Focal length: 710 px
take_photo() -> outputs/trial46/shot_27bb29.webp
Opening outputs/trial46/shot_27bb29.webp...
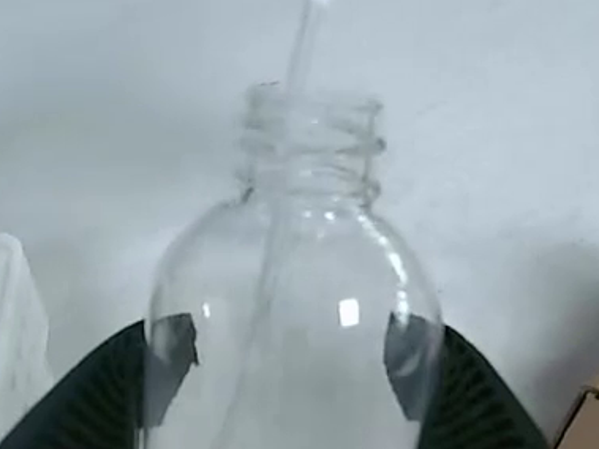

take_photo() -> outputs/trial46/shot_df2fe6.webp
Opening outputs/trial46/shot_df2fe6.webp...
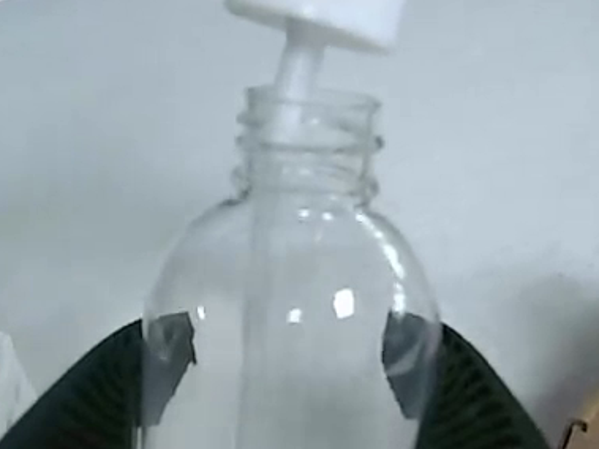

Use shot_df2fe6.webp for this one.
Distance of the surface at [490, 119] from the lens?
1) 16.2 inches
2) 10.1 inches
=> 1
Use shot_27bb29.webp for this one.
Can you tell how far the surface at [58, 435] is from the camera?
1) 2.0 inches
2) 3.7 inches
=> 2
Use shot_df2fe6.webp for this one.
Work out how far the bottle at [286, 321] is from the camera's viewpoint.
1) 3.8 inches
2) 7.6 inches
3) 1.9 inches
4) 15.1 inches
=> 1
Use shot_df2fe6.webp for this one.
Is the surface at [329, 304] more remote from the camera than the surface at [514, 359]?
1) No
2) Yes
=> 1
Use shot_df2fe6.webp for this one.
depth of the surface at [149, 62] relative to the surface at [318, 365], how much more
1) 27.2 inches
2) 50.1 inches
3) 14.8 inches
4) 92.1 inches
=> 3
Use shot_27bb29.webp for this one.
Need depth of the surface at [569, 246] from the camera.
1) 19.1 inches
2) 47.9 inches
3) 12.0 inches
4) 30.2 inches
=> 3
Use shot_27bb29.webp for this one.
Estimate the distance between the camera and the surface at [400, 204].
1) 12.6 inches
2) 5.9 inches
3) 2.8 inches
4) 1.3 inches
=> 1
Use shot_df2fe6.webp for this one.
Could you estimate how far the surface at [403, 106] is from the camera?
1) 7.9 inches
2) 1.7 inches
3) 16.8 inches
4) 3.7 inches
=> 3
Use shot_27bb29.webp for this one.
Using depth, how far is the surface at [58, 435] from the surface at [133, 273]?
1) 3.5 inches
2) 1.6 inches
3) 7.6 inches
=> 3
